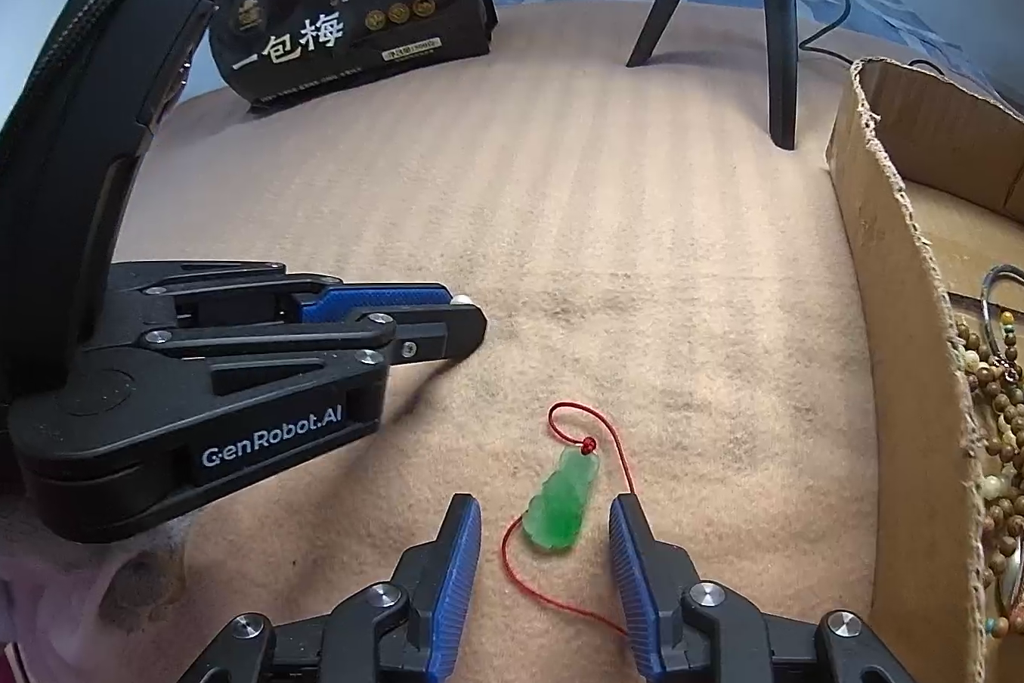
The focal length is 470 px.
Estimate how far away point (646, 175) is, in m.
0.194
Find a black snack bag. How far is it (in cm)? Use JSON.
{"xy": [300, 36], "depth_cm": 25.1}
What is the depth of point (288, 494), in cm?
15.1
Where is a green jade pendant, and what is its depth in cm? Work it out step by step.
Position in the image: (552, 518)
Opposite edges: (543, 548), (576, 447)
Size in the image = √((576 − 543)² + (548 − 447)²) = 106 px
Real size ≈ 3.2 cm
Distance = focal length × real size / size in the image = 470 × 3.2 / 106 = 14.2 cm
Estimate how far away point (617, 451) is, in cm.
14.1
